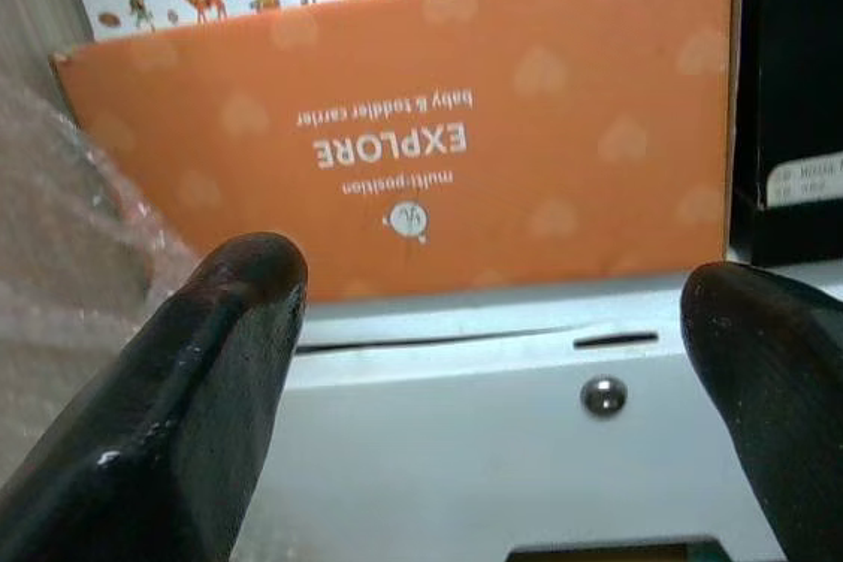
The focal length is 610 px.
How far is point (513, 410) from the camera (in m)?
0.292
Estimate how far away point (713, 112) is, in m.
0.238
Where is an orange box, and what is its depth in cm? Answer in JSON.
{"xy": [519, 129], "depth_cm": 24.8}
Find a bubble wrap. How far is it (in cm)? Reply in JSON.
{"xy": [81, 260], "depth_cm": 22.3}
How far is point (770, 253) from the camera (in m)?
0.259
